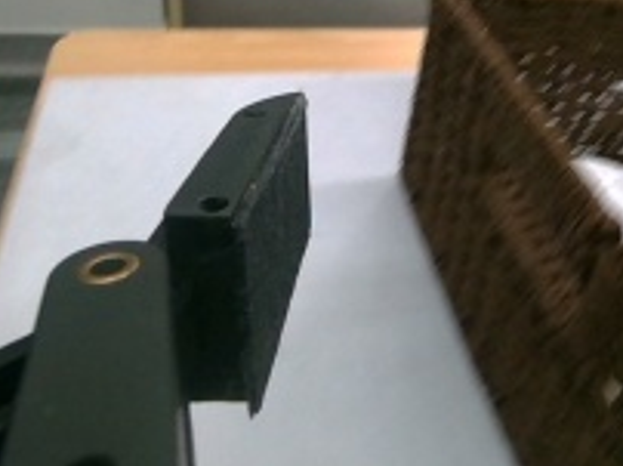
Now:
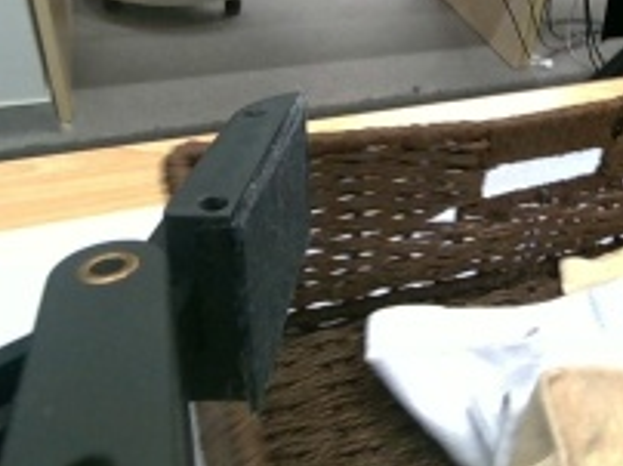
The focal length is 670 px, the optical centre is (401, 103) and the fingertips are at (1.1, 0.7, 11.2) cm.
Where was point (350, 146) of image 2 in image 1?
[567, 1]
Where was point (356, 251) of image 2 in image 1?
[554, 102]
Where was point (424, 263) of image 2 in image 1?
[602, 127]
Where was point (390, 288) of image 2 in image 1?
[568, 147]
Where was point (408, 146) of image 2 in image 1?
[611, 10]
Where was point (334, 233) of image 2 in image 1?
[538, 81]
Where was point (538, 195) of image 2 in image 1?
out of view
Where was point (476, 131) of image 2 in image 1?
out of view
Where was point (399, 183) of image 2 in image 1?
[596, 44]
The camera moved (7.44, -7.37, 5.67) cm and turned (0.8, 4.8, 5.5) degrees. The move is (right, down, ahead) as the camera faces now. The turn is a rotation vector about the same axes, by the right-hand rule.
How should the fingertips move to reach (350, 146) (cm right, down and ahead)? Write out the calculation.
Same point in image 1: (567, 1)
Lens distortion: small
With the camera's turn undone = (567, 1) rotated by (-0.8, -4.8, -5.5) degrees = (498, 0)
Disparity in x = 498 - 350 = 148 px
Pixels from centre = 498 - 401 = 97 px
Depth = (focal length * move right - pixels from centre * move ahead) / disparity = (670 * 7.44 - 97 * 5.67) / 148 = (4984.8 - 549.99) / 148 = 4434.81 / 148 = 30.0 cm
Right of the camera = (x - centre x) * depth / focal length = (350 - 401) * 30.0 / 670 = -2.3 cm
Down from the camera = (y - centre y) * depth / focal length = (146 - 103) * 30.0 / 670 = 1.9 cm
From the fingertips = (right, down, depth) - fingertips = (-2.3, 1.9, 30.0) - (1.1, 0.7, 11.2) = (-3.4, 1.2, 18.8) cm
Between the fingers? no
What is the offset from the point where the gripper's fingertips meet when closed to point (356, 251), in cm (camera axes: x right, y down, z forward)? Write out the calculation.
Same point in image 1: (554, 102)
Lens distortion: small
With the camera's turn undone = (554, 102) rotated by (-0.8, -4.8, -5.5) degrees = (496, 100)
Disparity in y = 100 - 251 = -151 px
Pixels from centre = 100 - 103 = -3 px
Depth = (focal length * move down - pixels from centre * move ahead) / disparity = (670 * (-7.37) - (-3) * 5.67) / (-151) = (-4937.9 - (-17.01)) / (-151) = -4920.89 / (-151) = 32.6 cm
Right of the camera = (x - centre x) * depth / focal length = (356 - 401) * 32.6 / 670 = -2.2 cm
Down from the camera = (y - centre y) * depth / focal length = (251 - 103) * 32.6 / 670 = 7.2 cm
From the fingertips = (right, down, depth) - fingertips = (-2.2, 7.2, 32.6) - (1.1, 0.7, 11.2) = (-3.3, 6.5, 21.4) cm
Between the fingers? no
